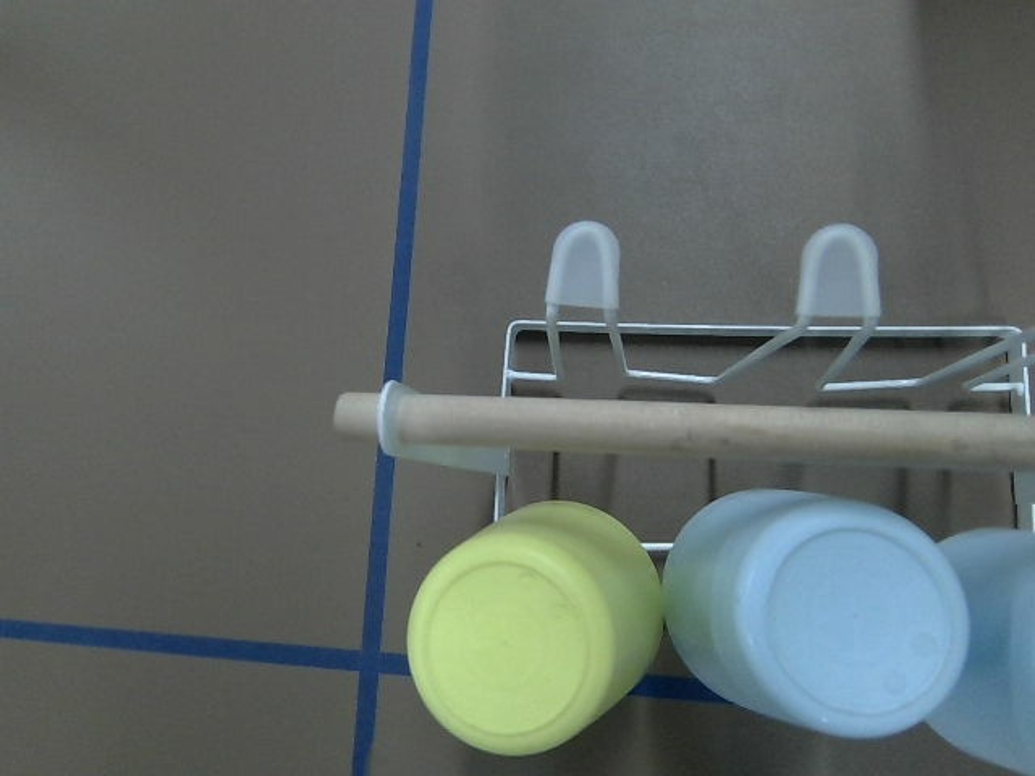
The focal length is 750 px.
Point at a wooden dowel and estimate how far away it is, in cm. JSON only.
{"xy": [950, 440], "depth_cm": 16.9}
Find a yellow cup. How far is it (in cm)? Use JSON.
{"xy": [537, 618], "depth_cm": 19.5}
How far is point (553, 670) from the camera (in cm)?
19.2
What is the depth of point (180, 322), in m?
0.412
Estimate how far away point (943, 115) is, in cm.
35.6
